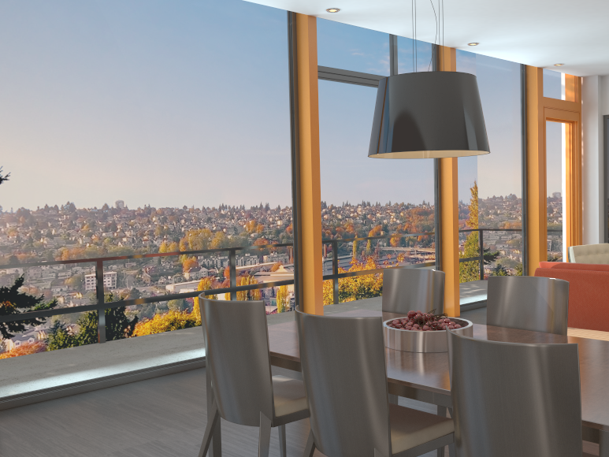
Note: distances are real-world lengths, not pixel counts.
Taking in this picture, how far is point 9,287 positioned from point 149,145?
154cm

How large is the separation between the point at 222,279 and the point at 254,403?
310 centimetres

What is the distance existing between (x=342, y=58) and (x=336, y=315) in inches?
147

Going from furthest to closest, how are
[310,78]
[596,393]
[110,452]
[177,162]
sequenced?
[310,78], [177,162], [110,452], [596,393]

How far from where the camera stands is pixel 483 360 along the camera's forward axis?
2089mm

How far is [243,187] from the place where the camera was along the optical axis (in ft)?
20.8

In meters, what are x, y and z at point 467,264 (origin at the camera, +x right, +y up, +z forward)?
(2.04, -0.45, 8.65)

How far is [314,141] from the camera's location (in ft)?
21.8

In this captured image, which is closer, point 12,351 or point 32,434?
point 32,434

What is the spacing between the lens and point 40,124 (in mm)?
5136

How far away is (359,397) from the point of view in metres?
2.61

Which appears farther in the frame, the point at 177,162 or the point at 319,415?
the point at 177,162

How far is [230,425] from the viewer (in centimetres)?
441

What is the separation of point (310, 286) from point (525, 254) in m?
4.11

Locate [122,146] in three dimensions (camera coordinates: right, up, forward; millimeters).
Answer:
(-1425, 639, 5558)

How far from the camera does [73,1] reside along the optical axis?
529cm

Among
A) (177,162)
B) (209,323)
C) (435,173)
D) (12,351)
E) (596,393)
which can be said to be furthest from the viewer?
(435,173)

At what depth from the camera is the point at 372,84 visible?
24.4 feet

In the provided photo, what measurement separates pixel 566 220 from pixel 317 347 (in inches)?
331

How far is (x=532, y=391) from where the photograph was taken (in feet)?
6.63

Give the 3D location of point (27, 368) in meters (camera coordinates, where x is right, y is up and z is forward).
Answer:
(-1.98, -1.00, 5.09)

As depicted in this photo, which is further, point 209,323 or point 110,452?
point 110,452

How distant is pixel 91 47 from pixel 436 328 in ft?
11.9
